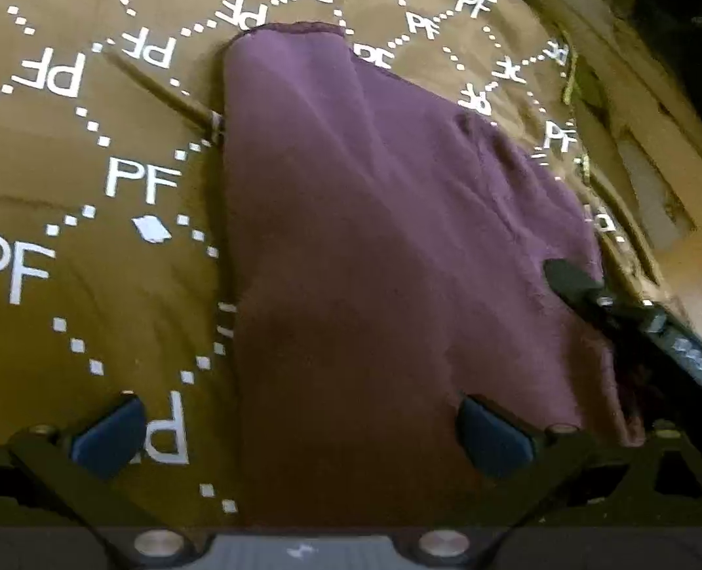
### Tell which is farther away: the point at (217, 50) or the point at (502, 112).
point at (502, 112)

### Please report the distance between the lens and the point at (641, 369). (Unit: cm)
20.9

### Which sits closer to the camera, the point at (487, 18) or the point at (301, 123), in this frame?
point at (301, 123)

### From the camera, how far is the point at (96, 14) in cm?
19.7

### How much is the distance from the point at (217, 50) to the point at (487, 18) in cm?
26.4

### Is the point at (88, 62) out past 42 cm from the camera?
No.

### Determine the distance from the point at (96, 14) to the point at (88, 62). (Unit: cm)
3.8

